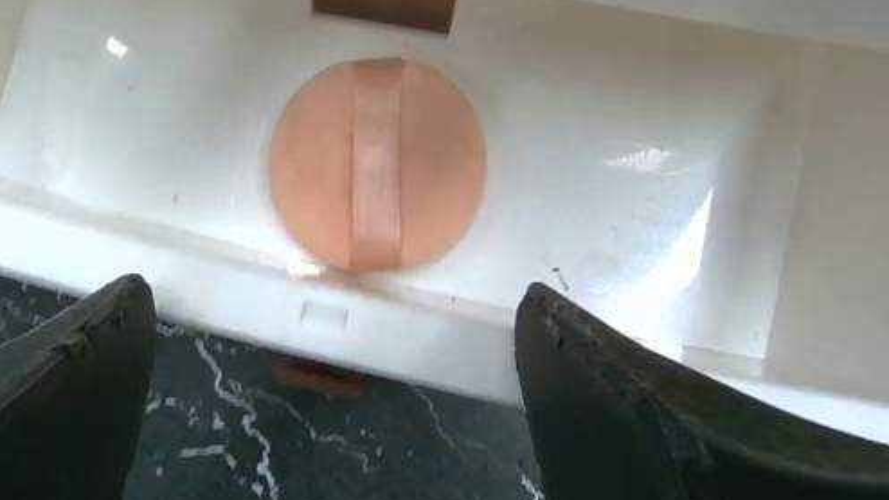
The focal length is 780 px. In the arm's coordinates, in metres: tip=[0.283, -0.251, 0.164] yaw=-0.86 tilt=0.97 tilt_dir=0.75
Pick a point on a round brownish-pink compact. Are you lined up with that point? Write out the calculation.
Round brownish-pink compact: at (377, 162)
Going straight down, the gripper lands at: (332, 294)
Gap right in the picture ≈ 0.008 m
Gap up in the picture ≈ 0.034 m
Picture right, in the arm's axes = (cos(yaw), sin(yaw)) = (cos(-0.86), sin(-0.86)) = (0.652, -0.758)
Picture up, in the arm's axes = (-sin(yaw), cos(yaw)) = (0.758, 0.652)
Move = gap right * picture right + gap up * picture up = 0.008 * (0.652, -0.758) + 0.034 * (0.758, 0.652) = (0.031, 0.016) m
Goal = tip + move = (0.283, -0.251) + (0.031, 0.016) = (0.314, -0.235) m
Distance to move = sqrt(0.031^2 + 0.016^2) = 0.035 m
Lined up (within 0.02 m)? 0.035 >= 0.02, so no
